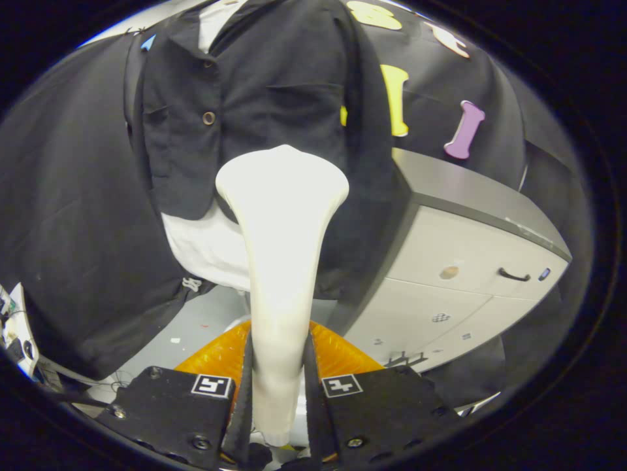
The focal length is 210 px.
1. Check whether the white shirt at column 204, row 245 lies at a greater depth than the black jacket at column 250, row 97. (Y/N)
Y
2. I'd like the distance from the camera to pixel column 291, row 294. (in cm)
approximately 12.0 cm
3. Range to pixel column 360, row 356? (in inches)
approximately 3.5 in
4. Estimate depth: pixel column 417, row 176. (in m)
approximately 0.271 m
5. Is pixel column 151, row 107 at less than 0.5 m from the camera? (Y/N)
Y
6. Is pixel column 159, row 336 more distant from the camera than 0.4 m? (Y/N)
Y
